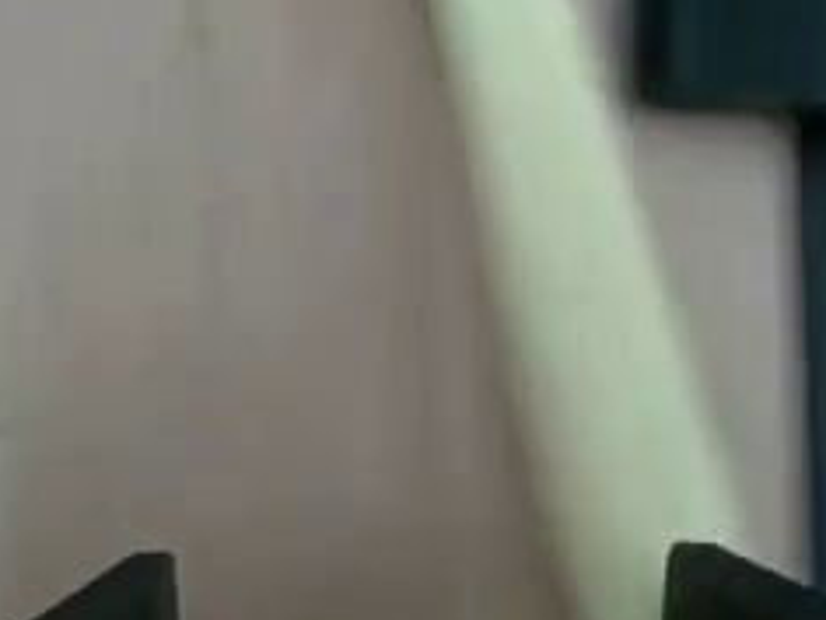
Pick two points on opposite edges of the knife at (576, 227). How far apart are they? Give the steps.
True size ≈ 2.0 cm
Edges: (485, 255), (643, 208)
Size in the image = √((643 − 485)² + (255 − 208)²) = 165 px
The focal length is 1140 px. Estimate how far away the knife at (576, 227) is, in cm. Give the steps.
Distance from the camera = focal length × true size / size in the image = 1140 × 2.0 / 165 = 13.8 cm
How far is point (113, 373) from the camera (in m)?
0.123
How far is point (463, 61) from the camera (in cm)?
13.2
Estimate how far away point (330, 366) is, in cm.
12.8
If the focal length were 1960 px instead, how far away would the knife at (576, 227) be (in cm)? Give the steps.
Distance from the camera = focal length × true size / size in the image = 1960 × 2.0 / 165 = 23.8 cm
